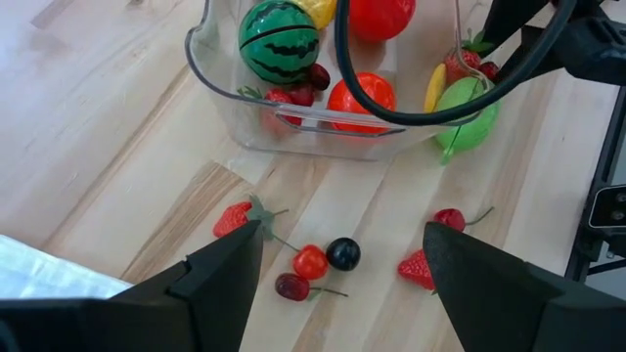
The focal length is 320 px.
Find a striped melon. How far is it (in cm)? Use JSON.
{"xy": [281, 39], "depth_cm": 21.8}
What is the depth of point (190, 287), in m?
0.061
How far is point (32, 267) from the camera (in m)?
0.207
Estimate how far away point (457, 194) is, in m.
0.281
